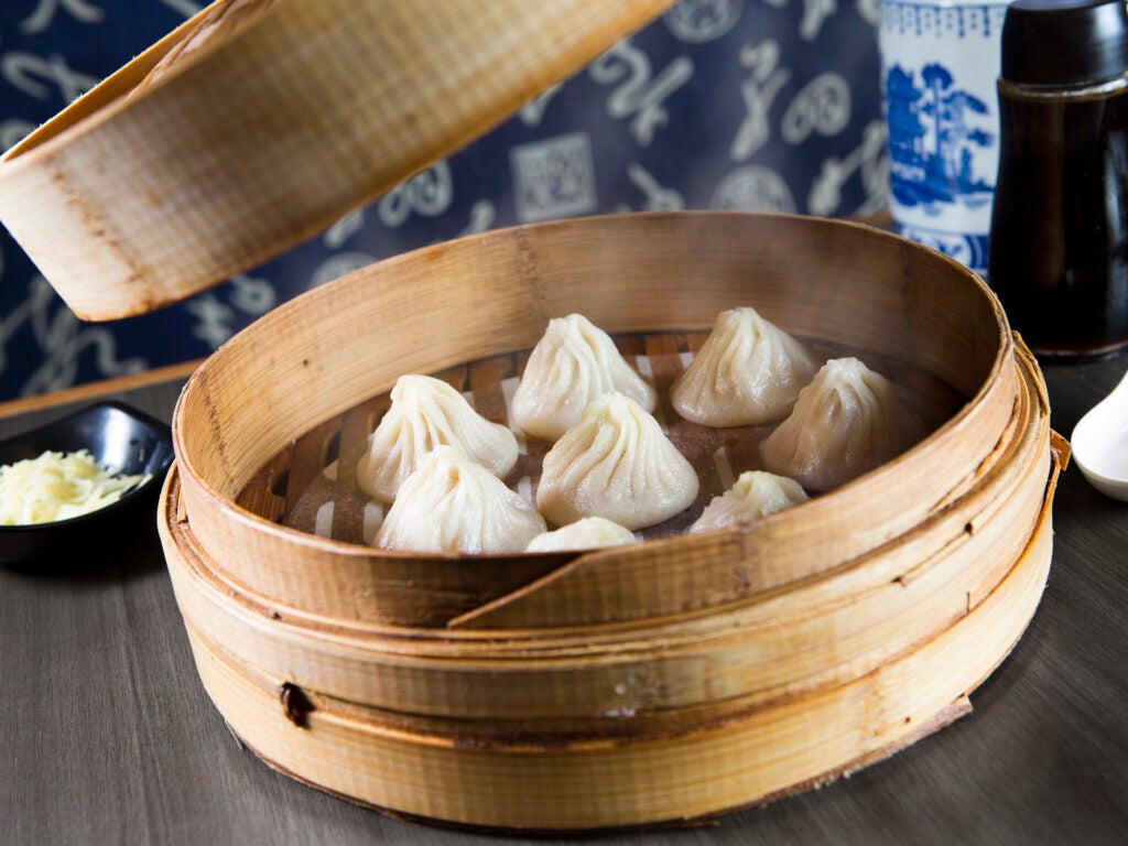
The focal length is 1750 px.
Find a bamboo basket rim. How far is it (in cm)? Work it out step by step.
Location: (585, 556)
Edge pixels: (180, 448), (1012, 354)
Apparent size = √((1012 - 180)² + (448 - 354)²) = 837 px
Physical size ≈ 23.2 cm
Distance = focal length × physical size / apparent size = 1750 × 23.2 / 837 = 48.5 cm
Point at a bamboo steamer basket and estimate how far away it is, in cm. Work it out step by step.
Location: (618, 618)
Edge pixels: (179, 592), (1051, 489)
Apparent size = √((1051 - 179)² + (592 - 489)²) = 878 px
Physical size ≈ 24.3 cm
Distance = focal length × physical size / apparent size = 1750 × 24.3 / 878 = 48.4 cm
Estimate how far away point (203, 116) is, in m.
0.46
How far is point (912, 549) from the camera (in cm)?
47.3
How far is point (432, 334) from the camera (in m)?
0.67
